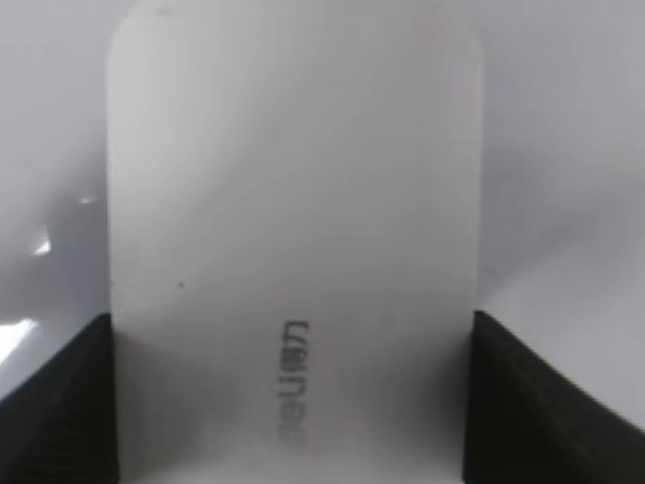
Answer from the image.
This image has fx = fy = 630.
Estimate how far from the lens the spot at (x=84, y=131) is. 135 mm
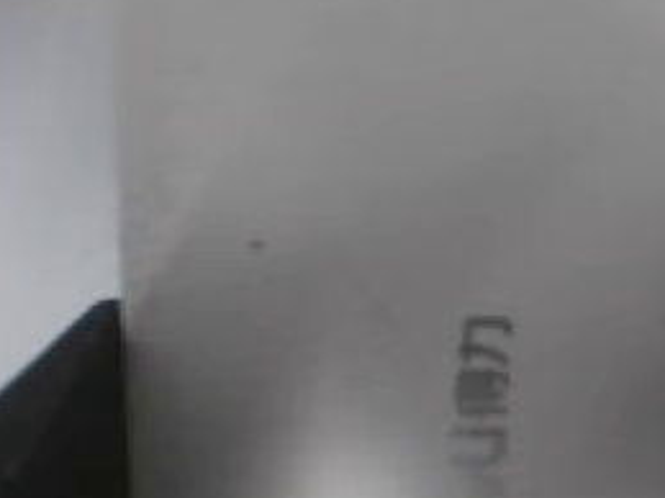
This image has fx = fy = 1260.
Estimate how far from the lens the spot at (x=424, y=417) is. 107 mm
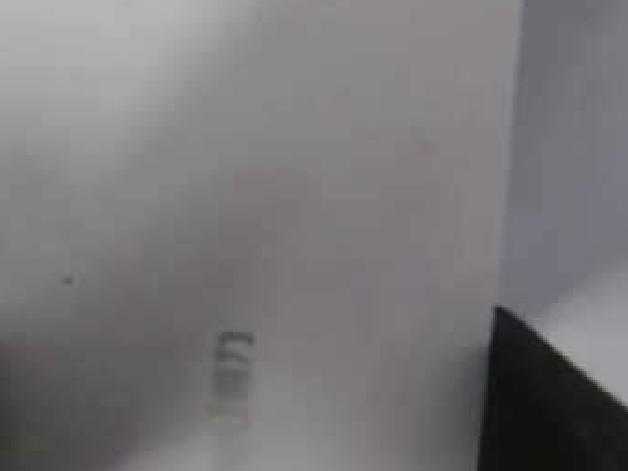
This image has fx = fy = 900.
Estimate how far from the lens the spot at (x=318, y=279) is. 102 mm
